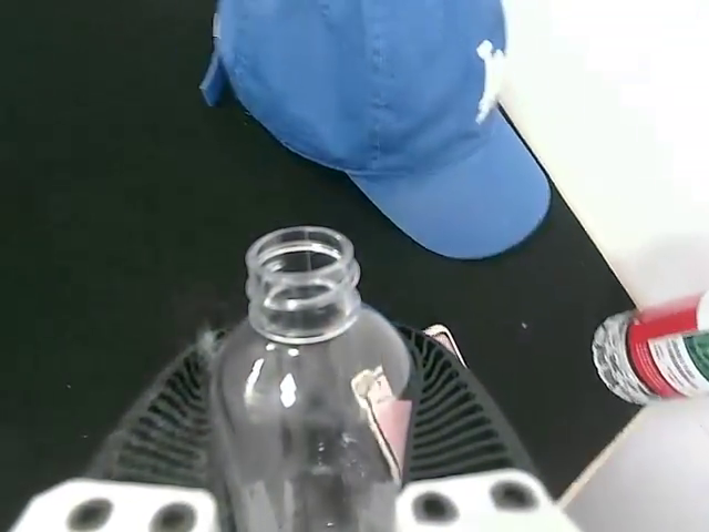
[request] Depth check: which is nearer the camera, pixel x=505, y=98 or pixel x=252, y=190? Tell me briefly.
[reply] Pixel x=252, y=190, I think.
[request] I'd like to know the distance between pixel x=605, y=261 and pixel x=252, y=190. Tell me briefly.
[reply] Around 267 mm, point to point.
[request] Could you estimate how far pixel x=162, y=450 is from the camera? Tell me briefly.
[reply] 90 mm from the camera.
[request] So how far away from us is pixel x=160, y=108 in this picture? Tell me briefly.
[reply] 301 mm or so.
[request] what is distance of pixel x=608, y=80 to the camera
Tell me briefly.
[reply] 349 mm from the camera.
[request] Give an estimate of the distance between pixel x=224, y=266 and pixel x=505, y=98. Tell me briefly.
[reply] Around 260 mm, point to point.
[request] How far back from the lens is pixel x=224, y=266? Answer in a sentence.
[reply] Its depth is about 286 mm.
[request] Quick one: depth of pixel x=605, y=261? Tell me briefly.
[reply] Close to 380 mm.
